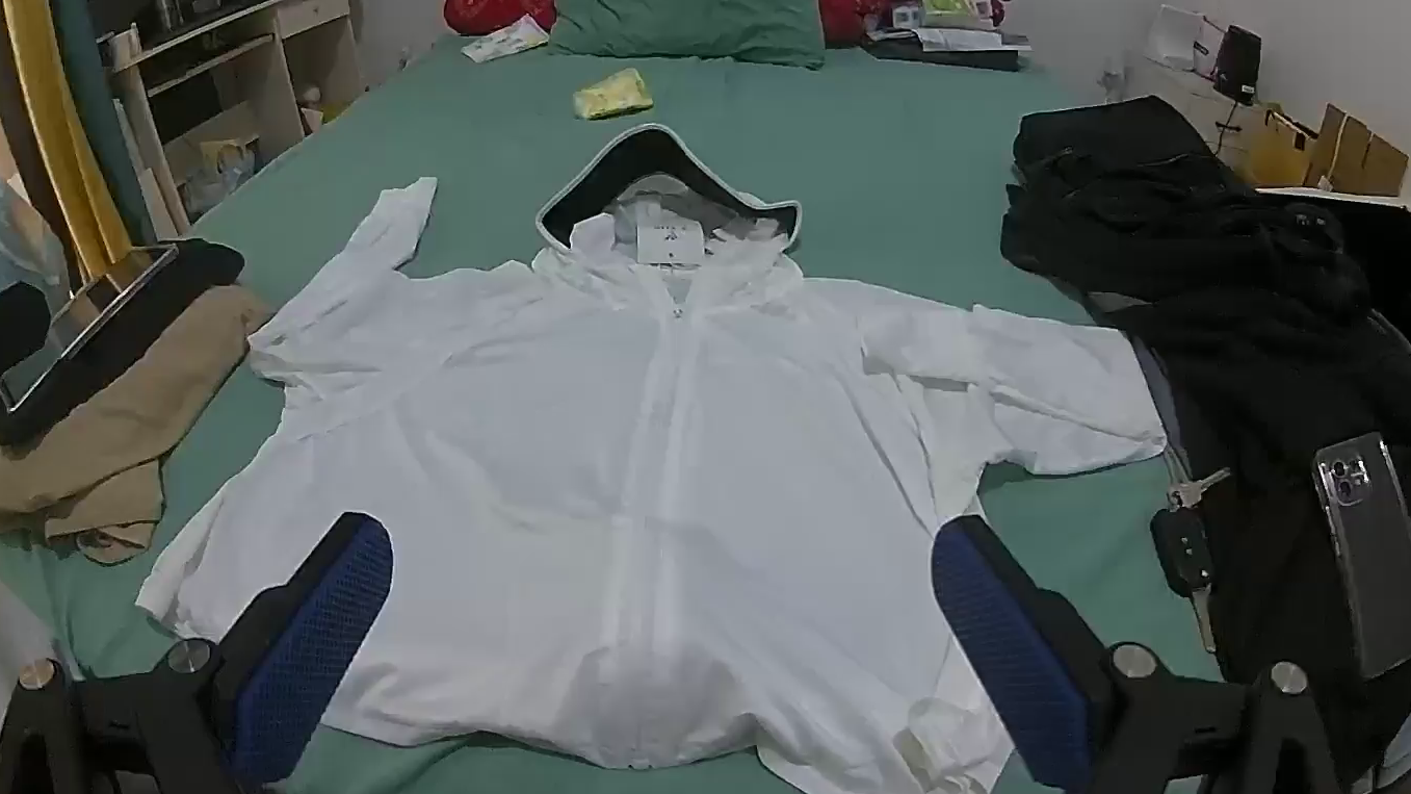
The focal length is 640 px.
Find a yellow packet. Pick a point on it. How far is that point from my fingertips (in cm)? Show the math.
Where the fingertips would meet: at (674, 515), depth ≈ 12.9 cm
Yellow packet: at (611, 94), depth ≈ 93.3 cm
Ahead = object depth − fingertip depth = 93.3 − 12.9 = 80.4 cm
Right of the fingertips ≈ -8.9 cm
Down from the fingertips ≈ -41.3 cm
Straight-line distance = √(ahead² + right² + down²) = √(80.4² + (-8.9)² + (-41.3)²) = 90.8 cm
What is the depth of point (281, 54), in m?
1.532
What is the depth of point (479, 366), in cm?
47.9
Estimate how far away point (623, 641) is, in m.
0.261
